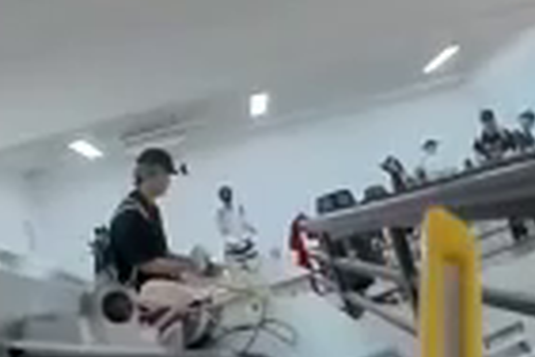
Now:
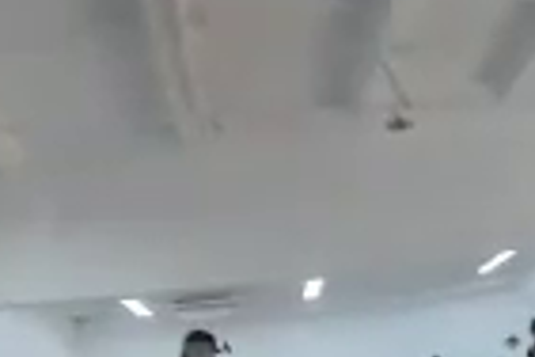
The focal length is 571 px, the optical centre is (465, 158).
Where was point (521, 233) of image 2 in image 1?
[464, 25]
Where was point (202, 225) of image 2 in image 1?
[131, 46]
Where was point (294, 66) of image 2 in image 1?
out of view
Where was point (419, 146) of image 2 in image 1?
out of view
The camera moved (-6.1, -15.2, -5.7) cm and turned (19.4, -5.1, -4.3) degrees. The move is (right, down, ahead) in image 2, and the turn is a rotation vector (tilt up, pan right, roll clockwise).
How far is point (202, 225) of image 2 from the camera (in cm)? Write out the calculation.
Match in image 1: (131, 46)
Lens distortion: too large to triangulate
Estimated depth ≈ 412.1 cm
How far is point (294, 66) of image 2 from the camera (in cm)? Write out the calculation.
Match in image 1: out of view, so can't triangulate
Estimated depth ≈ 419.2 cm
